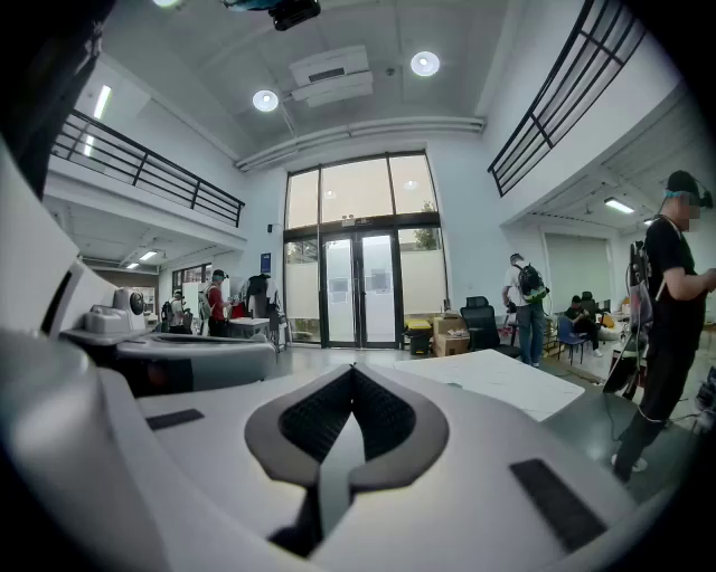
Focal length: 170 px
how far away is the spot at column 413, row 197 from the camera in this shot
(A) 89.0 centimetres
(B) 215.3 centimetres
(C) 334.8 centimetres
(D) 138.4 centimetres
C
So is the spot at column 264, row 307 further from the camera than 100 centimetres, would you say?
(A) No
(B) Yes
B
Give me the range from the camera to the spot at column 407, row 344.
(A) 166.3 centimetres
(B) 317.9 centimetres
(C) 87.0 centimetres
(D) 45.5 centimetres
B
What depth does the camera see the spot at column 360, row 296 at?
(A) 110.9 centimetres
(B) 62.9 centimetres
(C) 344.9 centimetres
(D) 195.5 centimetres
C
